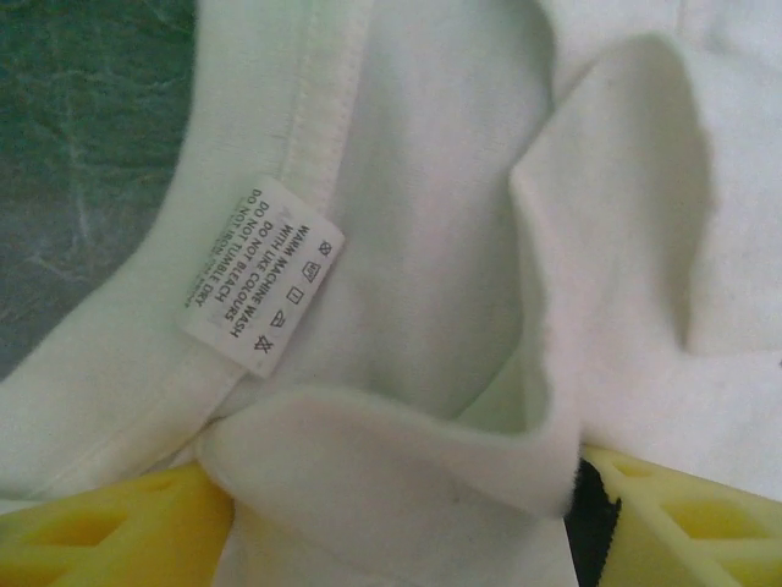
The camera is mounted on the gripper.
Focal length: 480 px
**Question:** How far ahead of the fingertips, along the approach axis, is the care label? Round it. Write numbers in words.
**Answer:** one centimetre

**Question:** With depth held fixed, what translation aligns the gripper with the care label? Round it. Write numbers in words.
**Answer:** two centimetres left, four centimetres up

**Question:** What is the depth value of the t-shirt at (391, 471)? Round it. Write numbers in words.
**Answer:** nine centimetres

